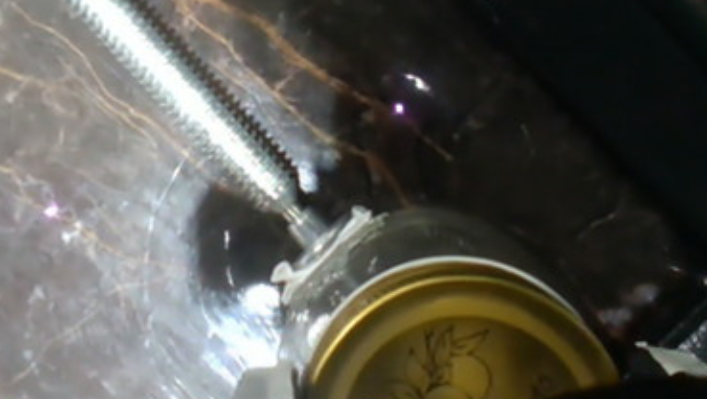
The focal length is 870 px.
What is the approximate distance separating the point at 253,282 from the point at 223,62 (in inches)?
2.76

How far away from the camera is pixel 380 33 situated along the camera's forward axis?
268 millimetres

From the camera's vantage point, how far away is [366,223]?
0.25 meters

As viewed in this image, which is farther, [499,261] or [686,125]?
[686,125]

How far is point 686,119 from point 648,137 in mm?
12

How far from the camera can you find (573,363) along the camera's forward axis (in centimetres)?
18.6

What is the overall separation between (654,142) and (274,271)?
12.1 cm

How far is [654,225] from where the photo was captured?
27.5cm

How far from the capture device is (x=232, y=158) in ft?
0.86

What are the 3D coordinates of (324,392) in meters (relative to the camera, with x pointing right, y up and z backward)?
(-0.006, -0.040, -0.183)

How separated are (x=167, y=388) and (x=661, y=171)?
0.17 metres

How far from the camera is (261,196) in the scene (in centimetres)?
26.5

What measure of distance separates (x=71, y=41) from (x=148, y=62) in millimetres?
27

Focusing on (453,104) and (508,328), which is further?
(453,104)

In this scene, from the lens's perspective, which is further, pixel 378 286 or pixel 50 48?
pixel 50 48

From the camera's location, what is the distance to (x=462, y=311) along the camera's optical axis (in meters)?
0.18

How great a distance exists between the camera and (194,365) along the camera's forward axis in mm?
276

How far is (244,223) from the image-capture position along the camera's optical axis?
273 millimetres

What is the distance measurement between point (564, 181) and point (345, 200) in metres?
0.07

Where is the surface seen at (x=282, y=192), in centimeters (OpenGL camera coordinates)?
(-2.2, 0.2, -26.5)

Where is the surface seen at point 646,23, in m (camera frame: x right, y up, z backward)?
(0.086, 0.052, -0.260)
